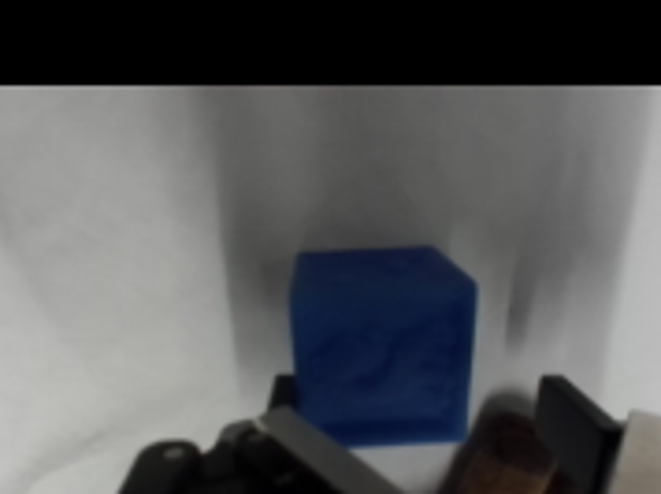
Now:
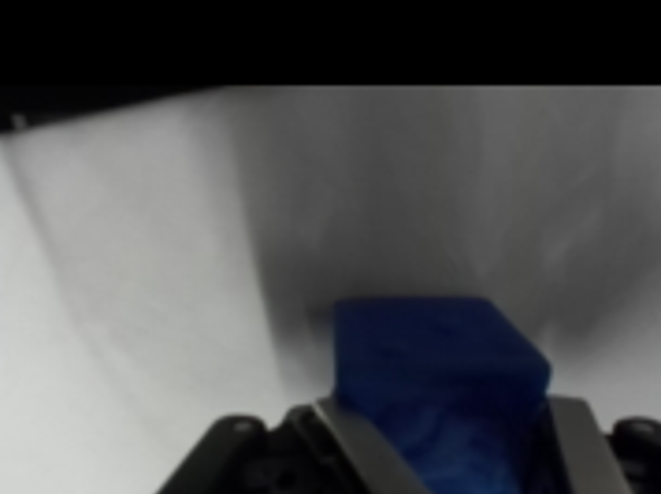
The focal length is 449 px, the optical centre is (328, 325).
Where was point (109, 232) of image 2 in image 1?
[71, 130]
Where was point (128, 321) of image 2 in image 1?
[80, 229]
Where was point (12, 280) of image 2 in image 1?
out of view
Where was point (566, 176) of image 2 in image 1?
[508, 125]
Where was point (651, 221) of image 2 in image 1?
[574, 173]
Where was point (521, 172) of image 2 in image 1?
[471, 117]
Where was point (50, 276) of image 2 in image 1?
out of view
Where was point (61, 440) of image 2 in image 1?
out of view
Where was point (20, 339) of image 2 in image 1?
out of view
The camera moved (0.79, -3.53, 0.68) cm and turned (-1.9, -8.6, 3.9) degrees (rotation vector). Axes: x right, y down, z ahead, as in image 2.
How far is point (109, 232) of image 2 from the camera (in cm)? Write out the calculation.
In image 1: (71, 130)
Lens distortion: small
With the camera's turn undone = (71, 130) rotated by (1.9, 8.6, -3.9) degrees = (139, 142)
Disparity in y = 142 - 232 = -90 px
Pixels from centre = 142 - 325 = -183 px
Depth = (focal length * move down - pixels from centre * move ahead) / disparity = (449 * (-3.53) - (-183) * 0.68) / (-90) = (-1584.97 - (-124.44)) / (-90) = -1460.53 / (-90) = 16.2 cm
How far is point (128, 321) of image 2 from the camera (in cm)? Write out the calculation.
In image 1: (80, 229)
Lens distortion: small
With the camera's turn undone = (80, 229) rotated by (1.9, 8.6, -3.9) degrees = (155, 234)
Disparity in y = 234 - 321 = -87 px
Pixels from centre = 234 - 325 = -91 px
Depth = (focal length * move down - pixels from centre * move ahead) / disparity = (449 * (-3.53) - (-91) * 0.68) / (-87) = (-1584.97 - (-61.88)) / (-87) = -1523.09 / (-87) = 17.5 cm
